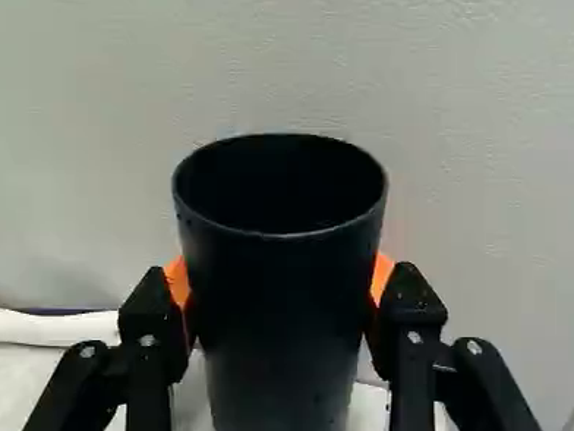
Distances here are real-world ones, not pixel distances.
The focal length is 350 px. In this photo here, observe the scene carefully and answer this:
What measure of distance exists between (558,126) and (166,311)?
18.0 cm

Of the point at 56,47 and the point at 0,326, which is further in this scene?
the point at 0,326

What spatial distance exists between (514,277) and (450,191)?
0.205 feet

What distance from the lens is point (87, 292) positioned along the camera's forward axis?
10.39 inches

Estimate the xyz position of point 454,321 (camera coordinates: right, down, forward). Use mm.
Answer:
(99, 62, 213)

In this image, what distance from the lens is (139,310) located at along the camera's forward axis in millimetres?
121

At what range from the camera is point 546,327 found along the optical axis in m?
0.203

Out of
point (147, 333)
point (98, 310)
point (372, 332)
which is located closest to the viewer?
point (147, 333)

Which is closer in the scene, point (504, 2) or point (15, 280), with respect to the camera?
point (504, 2)

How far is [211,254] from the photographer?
10.3cm

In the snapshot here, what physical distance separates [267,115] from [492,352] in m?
0.136

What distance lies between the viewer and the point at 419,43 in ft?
0.486

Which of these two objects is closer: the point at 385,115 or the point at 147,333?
the point at 147,333

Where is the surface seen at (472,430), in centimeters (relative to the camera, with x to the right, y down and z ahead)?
(5.8, 6.7, 11.6)

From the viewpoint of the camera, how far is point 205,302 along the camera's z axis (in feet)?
0.389

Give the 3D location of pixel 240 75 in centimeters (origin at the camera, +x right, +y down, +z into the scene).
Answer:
(-2.3, -7.0, 16.9)

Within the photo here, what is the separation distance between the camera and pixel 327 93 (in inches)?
6.50

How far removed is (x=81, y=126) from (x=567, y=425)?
0.358 m

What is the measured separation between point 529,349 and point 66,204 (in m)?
0.302

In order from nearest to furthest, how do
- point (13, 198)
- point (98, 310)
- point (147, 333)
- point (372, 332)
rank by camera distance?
1. point (147, 333)
2. point (372, 332)
3. point (13, 198)
4. point (98, 310)

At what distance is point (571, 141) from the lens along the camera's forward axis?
155 mm

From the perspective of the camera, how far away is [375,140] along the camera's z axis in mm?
172

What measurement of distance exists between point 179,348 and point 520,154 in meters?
0.170
